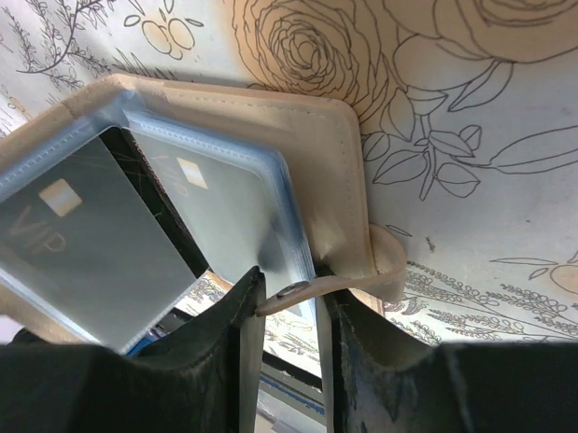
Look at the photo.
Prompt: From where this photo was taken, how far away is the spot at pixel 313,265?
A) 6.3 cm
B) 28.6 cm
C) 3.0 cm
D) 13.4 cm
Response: D

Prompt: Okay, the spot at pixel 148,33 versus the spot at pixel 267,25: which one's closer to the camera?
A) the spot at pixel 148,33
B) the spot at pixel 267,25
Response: B

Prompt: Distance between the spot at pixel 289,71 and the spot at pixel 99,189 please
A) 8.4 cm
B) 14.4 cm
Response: A

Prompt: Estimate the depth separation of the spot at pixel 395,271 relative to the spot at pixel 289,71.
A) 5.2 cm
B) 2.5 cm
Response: B

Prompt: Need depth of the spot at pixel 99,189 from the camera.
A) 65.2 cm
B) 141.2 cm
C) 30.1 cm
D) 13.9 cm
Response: D

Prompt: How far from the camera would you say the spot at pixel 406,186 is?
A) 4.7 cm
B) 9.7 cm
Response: B

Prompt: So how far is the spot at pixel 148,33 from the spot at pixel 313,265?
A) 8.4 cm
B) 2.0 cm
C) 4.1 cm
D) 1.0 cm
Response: A

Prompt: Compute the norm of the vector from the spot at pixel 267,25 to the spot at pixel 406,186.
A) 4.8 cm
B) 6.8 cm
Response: A

